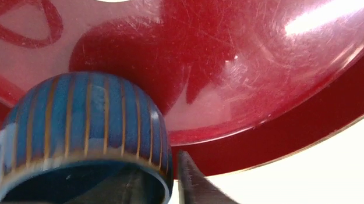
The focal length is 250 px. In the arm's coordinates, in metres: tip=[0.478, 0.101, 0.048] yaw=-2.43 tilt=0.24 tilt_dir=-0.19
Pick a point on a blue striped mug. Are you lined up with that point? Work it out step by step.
Blue striped mug: at (84, 117)
Where the gripper would land: (163, 153)
Offset right in the image ≈ -0.028 m
Offset up in the image ≈ 0.044 m
Image right, in the arm's axes = (cos(yaw), sin(yaw)) = (cos(-2.43), sin(-2.43)) = (-0.757, -0.653)
Image up, in the arm's axes = (-sin(yaw), cos(yaw)) = (0.653, -0.757)
Move = offset right × image right + offset up × image up = -0.028 × (-0.757, -0.653) + 0.044 × (0.653, -0.757) = (0.050, -0.015) m
New position = tip + move = (0.478, 0.101) + (0.050, -0.015) = (0.528, 0.086) m
Length of the move = √(0.050² + (-0.015)²) = 0.052 m
Lined up (within 0.02 m)? 0.052 ≥ 0.02, so no
